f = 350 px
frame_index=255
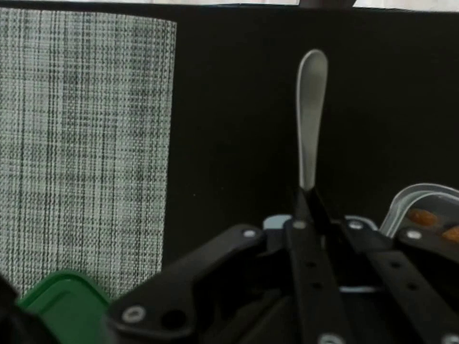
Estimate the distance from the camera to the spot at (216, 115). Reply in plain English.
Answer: Roughly 241 mm from the viewpoint.
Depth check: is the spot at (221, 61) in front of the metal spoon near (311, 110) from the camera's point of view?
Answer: no
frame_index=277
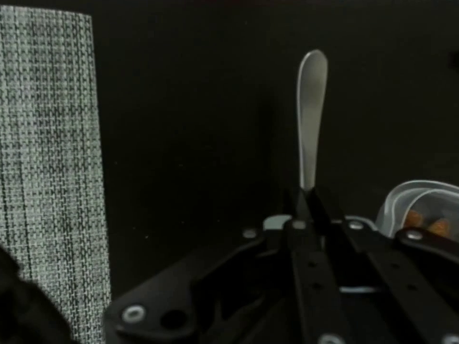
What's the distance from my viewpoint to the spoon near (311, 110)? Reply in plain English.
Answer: 167 mm.
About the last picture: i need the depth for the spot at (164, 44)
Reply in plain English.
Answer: It's roughly 188 mm from the lens.
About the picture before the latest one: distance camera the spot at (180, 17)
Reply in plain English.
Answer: Depth: 238 mm.
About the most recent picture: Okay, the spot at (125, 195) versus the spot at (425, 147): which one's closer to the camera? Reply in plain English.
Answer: Going with the spot at (125, 195).
